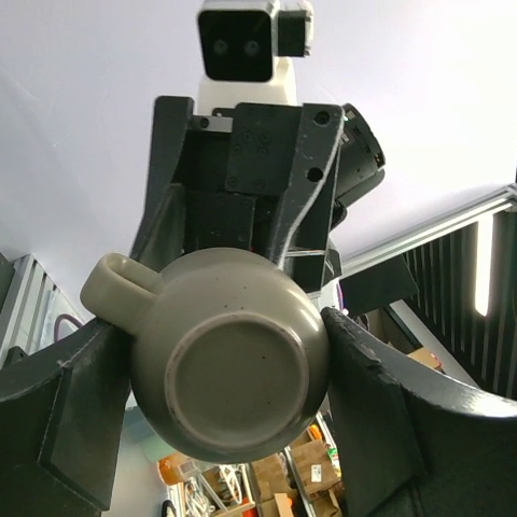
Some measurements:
I'm about to grab the mug. How wide is it? In millimeters, please.
about 57 millimeters

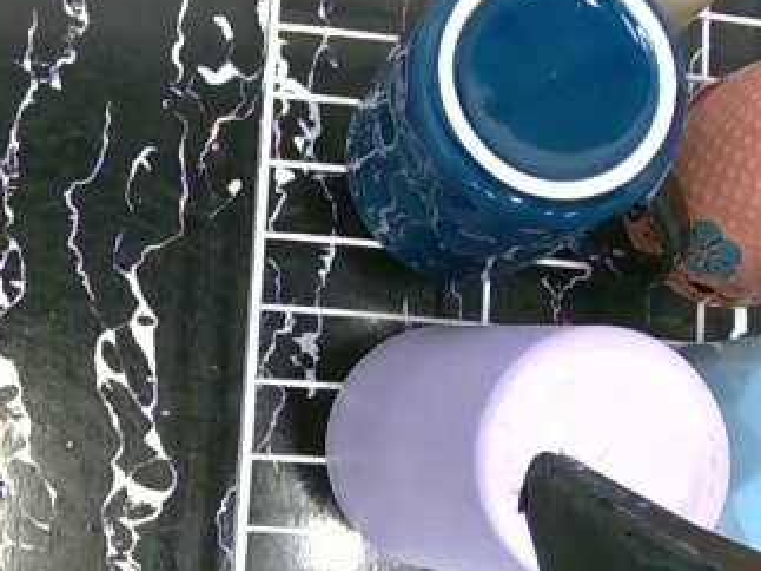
I'm about to grab the dark blue cup. How wide is it? In millimeters, please.
about 77 millimeters

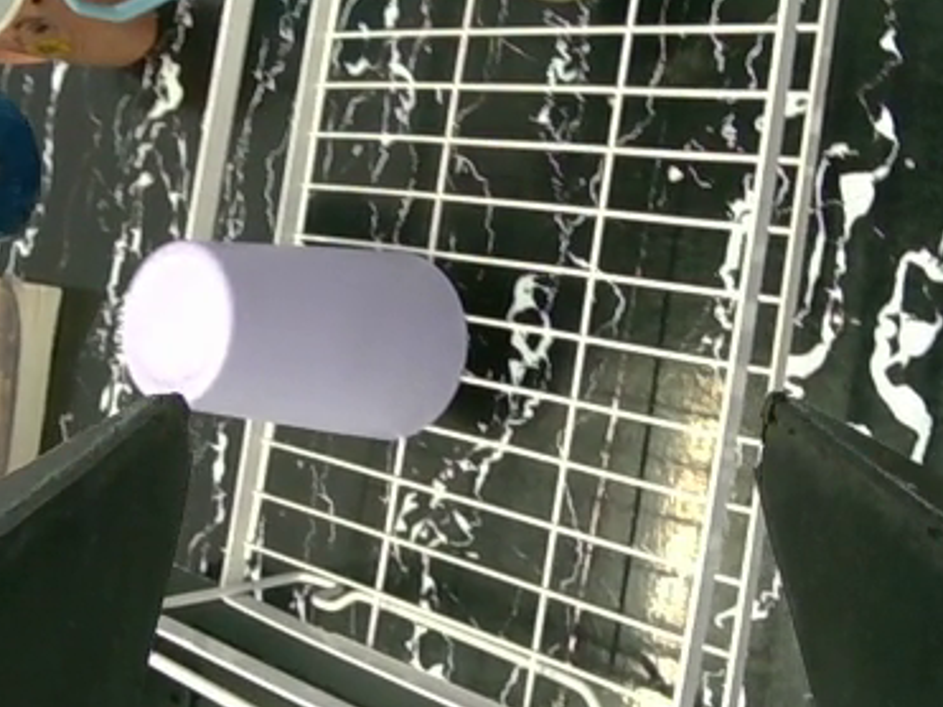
I'm about to grab the lavender tumbler. How wide is it? In millimeters, please.
about 69 millimeters

